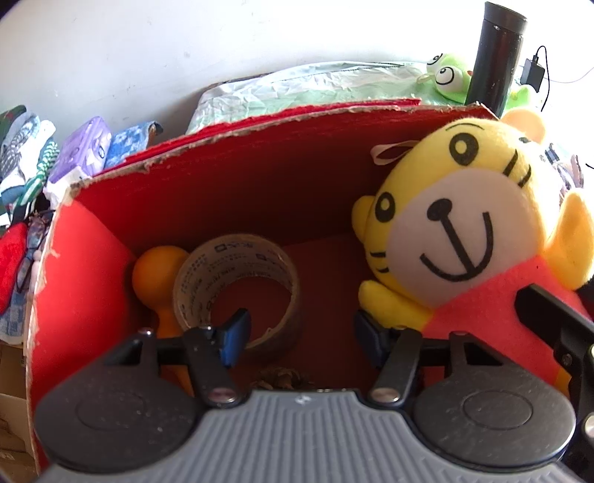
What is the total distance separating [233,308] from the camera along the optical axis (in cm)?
21.3

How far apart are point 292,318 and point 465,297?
9.8cm

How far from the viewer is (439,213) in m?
0.116

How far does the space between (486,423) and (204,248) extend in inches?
7.09

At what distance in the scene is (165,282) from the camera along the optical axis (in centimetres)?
17.5

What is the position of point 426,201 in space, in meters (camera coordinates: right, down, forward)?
(0.057, -0.022, 0.122)

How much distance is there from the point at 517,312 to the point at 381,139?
4.84 inches

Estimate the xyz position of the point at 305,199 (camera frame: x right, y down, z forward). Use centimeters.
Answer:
(0.0, -3.3, 18.9)

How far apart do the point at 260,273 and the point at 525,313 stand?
0.184 m

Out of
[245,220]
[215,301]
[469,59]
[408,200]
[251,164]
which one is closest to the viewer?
[408,200]

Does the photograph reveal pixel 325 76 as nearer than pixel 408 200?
No

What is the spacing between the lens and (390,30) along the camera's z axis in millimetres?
390

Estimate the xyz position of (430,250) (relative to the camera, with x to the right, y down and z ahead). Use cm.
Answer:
(5.8, 0.2, 11.9)

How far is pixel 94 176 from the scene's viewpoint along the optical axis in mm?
132

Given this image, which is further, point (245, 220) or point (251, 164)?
point (245, 220)

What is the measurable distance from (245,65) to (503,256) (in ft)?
1.719

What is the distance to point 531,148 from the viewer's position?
9.1 cm

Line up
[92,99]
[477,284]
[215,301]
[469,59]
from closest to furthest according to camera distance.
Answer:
[477,284] < [215,301] < [469,59] < [92,99]

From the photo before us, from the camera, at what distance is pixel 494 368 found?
0.061m

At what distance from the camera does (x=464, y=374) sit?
62 millimetres

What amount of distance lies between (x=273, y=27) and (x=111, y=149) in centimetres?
36.5

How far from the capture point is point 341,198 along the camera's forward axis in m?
0.194

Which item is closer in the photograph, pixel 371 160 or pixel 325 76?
pixel 371 160
